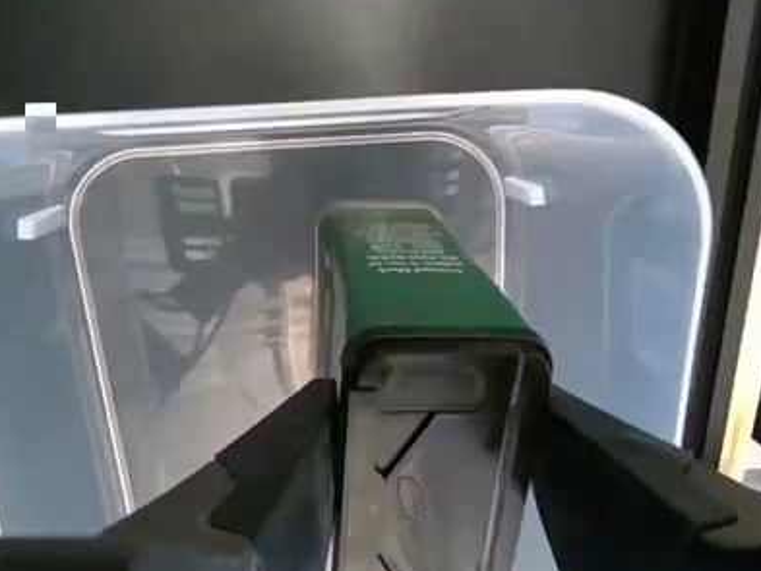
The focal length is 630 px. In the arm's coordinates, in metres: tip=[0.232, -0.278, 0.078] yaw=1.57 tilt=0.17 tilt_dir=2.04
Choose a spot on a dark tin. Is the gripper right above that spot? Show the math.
Dark tin: pixel (425, 403)
Going straight down, the gripper lands at: (432, 404)
Error right in the picture ≈ -0.006 m
Error up in the picture ≈ 0.009 m
Picture right, in the arm's axes = (cos(yaw), sin(yaw)) = (cos(1.57), sin(1.57)) = (0.001, 1.000)
Picture up, in the arm's axes = (-sin(yaw), cos(yaw)) = (-1.000, 0.001)
Move = error right · picture right + error up · picture up = -0.006 · (0.001, 1.000) + 0.009 · (-1.000, 0.001) = (-0.009, -0.006) m
New position = tip + move = (0.232, -0.278) + (-0.009, -0.006) = (0.223, -0.284) m
Distance to move = √((-0.009)² + (-0.006)²) = 0.011 m
Lined up (within 0.02 m)? 0.011 < 0.02, so yes
